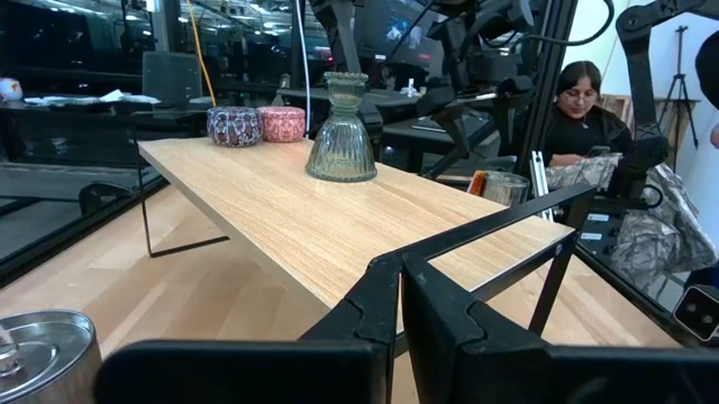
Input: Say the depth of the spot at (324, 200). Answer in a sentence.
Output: The depth is 27.3 cm.
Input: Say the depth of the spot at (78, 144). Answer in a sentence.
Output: The depth is 323.2 cm.
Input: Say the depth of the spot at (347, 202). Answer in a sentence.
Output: The depth is 27.4 cm.
